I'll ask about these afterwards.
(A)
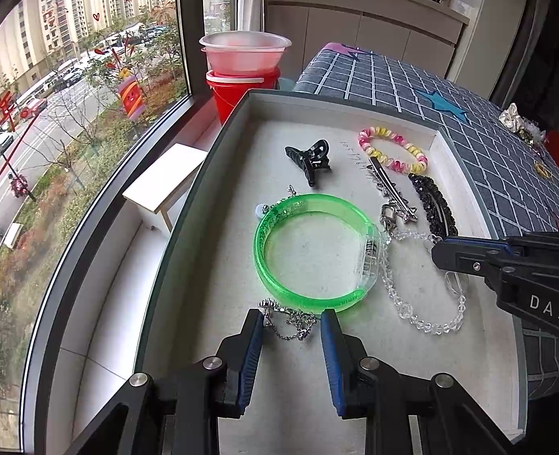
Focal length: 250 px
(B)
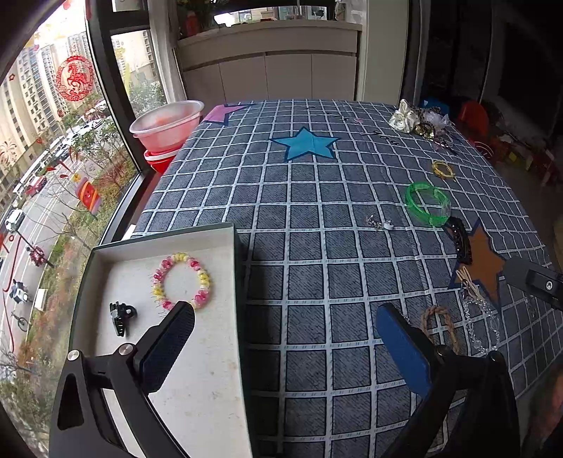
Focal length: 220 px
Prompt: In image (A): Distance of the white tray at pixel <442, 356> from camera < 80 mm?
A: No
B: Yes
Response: A

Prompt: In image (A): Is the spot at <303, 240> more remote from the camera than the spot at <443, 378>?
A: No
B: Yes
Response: B

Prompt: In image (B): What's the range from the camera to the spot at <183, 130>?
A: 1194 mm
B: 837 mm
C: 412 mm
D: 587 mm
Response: B

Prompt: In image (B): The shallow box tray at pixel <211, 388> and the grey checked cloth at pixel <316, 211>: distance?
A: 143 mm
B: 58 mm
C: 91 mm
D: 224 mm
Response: D

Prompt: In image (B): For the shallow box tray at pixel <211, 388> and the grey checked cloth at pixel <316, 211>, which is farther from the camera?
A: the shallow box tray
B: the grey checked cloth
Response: B

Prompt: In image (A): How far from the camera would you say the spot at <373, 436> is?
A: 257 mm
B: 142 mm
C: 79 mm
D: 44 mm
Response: D

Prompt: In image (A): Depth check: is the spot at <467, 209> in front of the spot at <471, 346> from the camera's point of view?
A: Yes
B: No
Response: B

